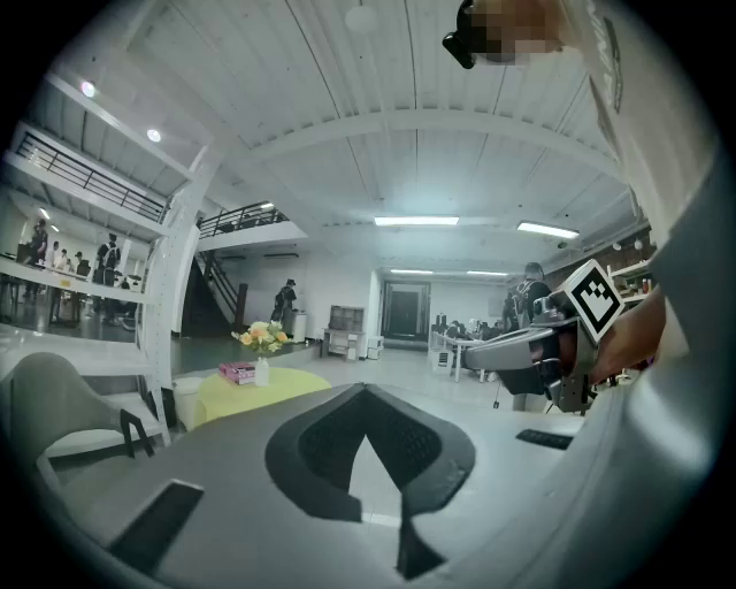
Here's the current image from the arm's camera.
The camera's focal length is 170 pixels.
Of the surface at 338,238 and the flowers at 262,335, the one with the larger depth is the surface at 338,238.
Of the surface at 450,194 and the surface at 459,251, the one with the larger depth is the surface at 459,251.
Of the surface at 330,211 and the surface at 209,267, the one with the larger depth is the surface at 209,267.
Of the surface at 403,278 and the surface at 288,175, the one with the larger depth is the surface at 403,278.
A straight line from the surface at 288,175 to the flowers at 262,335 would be 2.44 m long.
